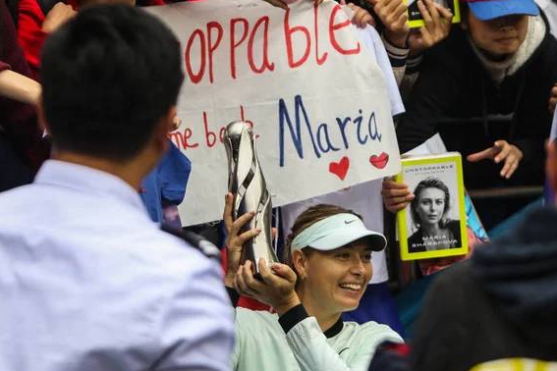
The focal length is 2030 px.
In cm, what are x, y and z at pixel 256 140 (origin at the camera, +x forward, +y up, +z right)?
(711, 16, -8)

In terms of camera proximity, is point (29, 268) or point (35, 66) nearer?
point (29, 268)

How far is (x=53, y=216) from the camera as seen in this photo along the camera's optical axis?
2.99 meters

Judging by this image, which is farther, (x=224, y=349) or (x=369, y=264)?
(x=369, y=264)

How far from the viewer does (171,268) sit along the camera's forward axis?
2.87 meters

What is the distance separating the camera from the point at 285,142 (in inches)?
281

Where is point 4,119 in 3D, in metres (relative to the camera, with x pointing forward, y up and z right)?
(5.84, 0.19, -0.79)

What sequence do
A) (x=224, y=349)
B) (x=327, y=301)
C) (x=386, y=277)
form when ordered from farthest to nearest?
(x=386, y=277), (x=327, y=301), (x=224, y=349)

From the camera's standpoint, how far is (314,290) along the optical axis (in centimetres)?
631

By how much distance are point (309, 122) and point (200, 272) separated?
4289mm

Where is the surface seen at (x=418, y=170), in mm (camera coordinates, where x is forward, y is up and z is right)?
(7407, 56, 513)

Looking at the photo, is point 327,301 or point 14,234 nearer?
point 14,234

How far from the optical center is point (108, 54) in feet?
9.89

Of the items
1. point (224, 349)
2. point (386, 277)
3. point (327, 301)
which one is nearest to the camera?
point (224, 349)

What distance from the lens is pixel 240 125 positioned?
18.4ft

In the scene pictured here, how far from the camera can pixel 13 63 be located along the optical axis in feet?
19.4

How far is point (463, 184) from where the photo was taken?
24.8 feet

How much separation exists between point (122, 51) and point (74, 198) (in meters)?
0.23

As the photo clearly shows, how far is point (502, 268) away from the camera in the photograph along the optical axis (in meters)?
2.71

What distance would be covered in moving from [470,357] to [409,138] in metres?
5.21

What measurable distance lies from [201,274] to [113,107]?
30cm

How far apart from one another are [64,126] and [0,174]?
272 centimetres

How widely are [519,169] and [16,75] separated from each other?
10.4 feet
